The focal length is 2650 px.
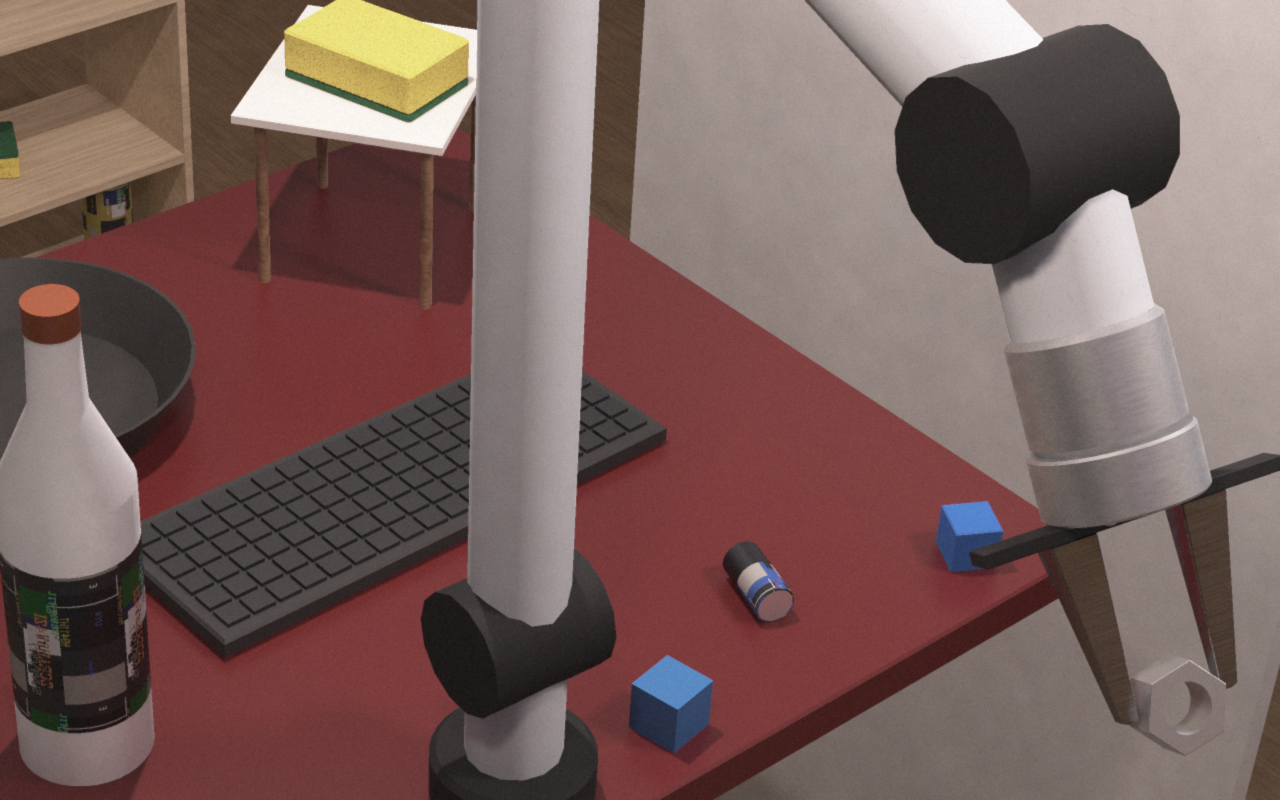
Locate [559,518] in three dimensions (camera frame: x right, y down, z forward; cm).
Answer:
(-4.1, 6.1, 136.6)

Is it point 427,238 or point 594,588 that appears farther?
point 427,238

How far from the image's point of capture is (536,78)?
1212 mm

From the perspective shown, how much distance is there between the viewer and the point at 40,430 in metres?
1.370

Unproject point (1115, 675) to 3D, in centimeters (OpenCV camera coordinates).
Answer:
(18.1, 10.5, 100.8)

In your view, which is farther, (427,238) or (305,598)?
(427,238)

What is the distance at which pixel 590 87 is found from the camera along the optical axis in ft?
4.044

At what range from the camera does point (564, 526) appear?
4.508 feet

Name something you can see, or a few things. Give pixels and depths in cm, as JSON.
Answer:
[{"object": "battery", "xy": [758, 581], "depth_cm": 163.1}, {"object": "cube", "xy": [966, 532], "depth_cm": 167.2}]

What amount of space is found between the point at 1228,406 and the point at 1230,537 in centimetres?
10.7

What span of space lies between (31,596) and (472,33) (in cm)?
68.1

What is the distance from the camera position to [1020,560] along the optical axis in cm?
170.2

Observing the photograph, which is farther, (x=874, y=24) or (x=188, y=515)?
(x=188, y=515)

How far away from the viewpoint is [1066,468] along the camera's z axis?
38.75 inches

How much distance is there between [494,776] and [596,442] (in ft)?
1.135

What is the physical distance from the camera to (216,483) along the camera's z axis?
67.76 inches

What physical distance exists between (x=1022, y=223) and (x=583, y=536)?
0.777 m

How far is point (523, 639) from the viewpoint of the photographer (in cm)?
139.4
